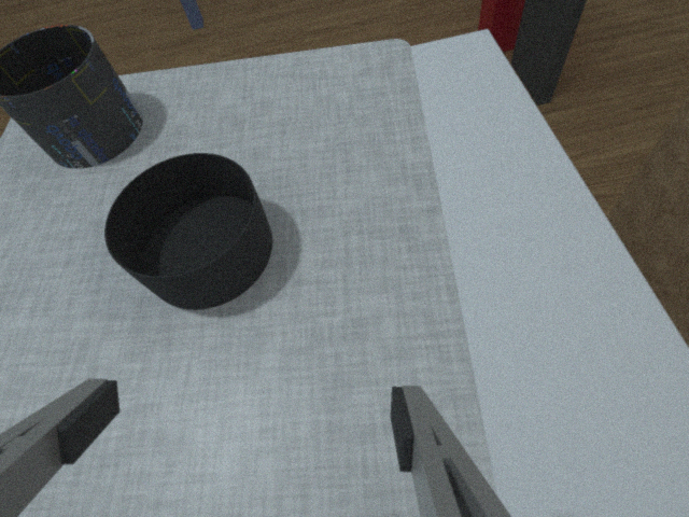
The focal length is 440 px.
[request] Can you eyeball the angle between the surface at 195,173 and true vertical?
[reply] 1 deg.
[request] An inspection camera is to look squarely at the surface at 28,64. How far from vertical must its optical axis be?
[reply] 90 deg.
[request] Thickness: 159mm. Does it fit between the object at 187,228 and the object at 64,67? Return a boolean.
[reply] False
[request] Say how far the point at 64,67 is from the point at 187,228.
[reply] 187mm.
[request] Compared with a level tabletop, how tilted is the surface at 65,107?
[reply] 90 deg.
